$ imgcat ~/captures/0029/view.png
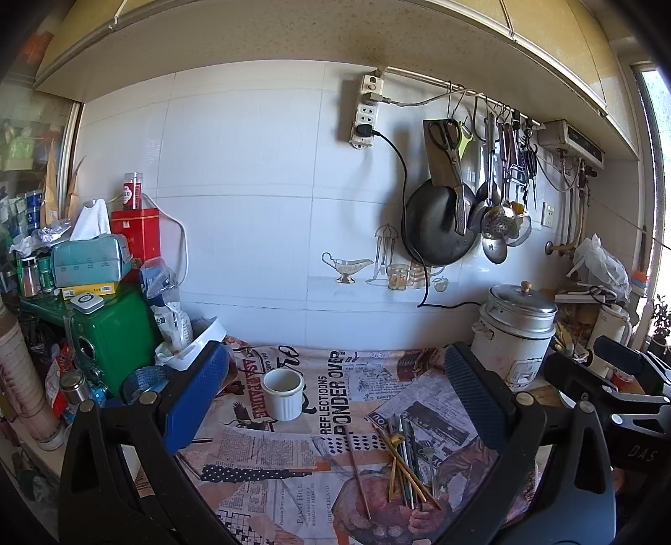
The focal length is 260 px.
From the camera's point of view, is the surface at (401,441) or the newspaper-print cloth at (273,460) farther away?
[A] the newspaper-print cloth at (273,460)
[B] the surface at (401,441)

[B]

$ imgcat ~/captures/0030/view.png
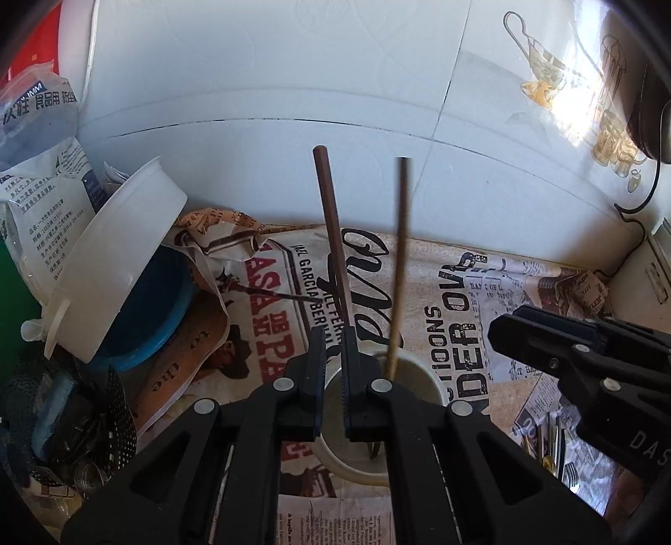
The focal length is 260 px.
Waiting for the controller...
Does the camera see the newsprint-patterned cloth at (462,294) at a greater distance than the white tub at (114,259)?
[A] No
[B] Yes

[B]

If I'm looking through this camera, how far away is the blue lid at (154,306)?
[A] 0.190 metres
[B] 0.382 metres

[A]

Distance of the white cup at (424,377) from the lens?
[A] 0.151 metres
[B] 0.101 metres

[A]

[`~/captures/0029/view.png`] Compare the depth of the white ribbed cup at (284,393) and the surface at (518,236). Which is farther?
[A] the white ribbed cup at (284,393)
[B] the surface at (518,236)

[B]

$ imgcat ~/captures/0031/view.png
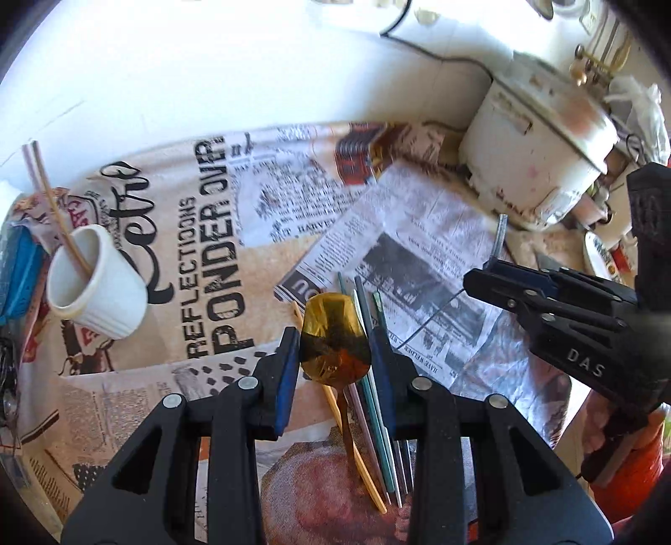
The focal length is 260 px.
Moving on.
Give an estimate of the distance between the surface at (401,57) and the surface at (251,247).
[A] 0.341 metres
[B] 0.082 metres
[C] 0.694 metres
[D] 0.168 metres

[A]

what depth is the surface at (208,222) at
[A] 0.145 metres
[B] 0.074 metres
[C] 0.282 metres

[C]

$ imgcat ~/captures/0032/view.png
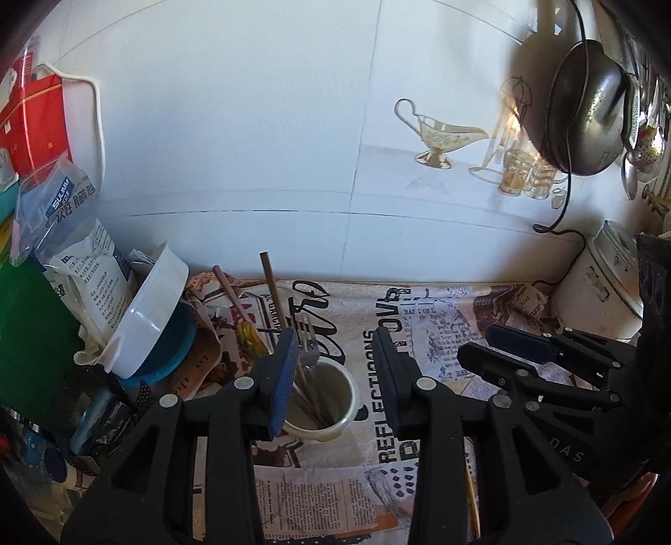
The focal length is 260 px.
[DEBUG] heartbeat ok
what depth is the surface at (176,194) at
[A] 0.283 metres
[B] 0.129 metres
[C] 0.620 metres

[A]

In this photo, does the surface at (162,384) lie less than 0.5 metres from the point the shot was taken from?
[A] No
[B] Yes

[B]

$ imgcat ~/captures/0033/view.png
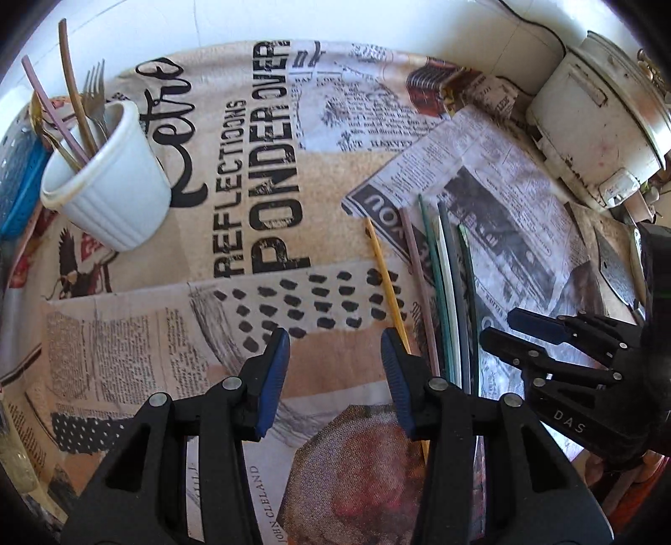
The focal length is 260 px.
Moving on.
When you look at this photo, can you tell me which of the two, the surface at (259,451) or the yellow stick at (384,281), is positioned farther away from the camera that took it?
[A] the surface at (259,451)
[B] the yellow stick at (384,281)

[B]

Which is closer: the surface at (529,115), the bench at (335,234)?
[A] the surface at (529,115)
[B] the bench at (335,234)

[B]

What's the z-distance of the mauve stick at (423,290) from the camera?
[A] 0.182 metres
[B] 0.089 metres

[A]

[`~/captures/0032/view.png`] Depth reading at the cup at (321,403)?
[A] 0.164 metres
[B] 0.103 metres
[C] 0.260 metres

[C]

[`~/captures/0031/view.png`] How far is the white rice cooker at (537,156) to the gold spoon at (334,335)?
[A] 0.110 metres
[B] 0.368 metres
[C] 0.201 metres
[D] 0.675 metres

[B]

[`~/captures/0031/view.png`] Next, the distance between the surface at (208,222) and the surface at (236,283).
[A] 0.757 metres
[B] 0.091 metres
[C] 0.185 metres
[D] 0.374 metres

[B]

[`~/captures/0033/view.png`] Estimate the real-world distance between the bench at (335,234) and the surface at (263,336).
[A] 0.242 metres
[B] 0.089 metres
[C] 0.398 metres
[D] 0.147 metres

[B]

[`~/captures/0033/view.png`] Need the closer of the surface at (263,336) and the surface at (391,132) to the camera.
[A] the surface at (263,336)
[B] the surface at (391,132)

[A]

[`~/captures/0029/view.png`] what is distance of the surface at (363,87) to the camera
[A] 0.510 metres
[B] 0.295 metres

[A]

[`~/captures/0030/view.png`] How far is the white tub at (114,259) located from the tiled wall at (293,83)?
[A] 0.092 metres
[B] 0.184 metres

[B]

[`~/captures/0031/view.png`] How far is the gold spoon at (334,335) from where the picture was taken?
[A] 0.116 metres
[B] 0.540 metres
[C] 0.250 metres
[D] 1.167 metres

[A]

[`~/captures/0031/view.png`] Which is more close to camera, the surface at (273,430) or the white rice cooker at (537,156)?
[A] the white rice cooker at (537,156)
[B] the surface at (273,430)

[B]

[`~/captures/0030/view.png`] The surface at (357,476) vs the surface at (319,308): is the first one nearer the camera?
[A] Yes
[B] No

[A]

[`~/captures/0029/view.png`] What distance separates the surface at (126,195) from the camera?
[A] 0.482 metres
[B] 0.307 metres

[A]

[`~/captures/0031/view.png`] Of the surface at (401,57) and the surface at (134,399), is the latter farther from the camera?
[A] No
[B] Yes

[A]

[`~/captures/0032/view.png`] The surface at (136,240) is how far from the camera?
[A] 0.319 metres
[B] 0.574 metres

[A]

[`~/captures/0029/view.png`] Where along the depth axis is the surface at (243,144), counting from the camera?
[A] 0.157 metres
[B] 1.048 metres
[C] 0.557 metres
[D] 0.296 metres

[C]

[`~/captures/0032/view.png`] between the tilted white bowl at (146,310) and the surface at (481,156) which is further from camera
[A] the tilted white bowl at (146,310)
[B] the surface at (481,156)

[B]

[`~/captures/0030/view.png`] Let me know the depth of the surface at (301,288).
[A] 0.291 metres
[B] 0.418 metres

[A]

